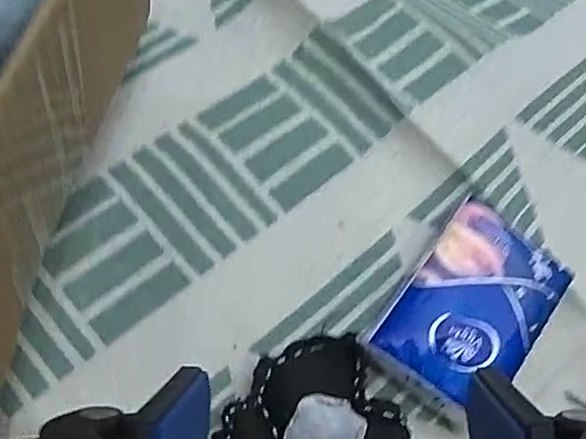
1. Right or left: which direction should I push the cardboard box at (x=6, y=188) to close its gap with the photo's centre line?
right
2. Someone sees this photo reflected in a mirror. Which half, left or right, should they look at to find the blue tissue pack at (x=469, y=307)?
left
3. The cardboard box at (x=6, y=188) would fall on which page of a book spread, left or right, if the image is printed as-is?
left
